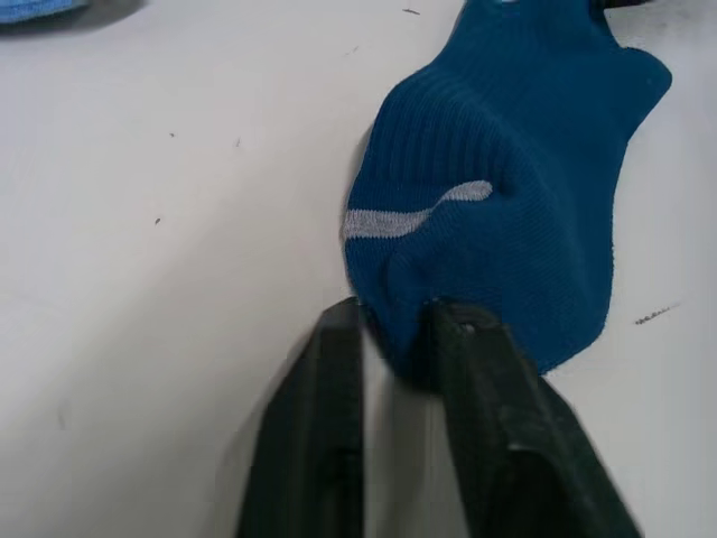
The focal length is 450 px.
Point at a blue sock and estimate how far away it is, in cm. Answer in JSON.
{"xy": [484, 189], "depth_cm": 11.1}
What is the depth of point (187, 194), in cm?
10.8
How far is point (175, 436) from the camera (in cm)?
8.0
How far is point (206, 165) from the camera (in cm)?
11.3
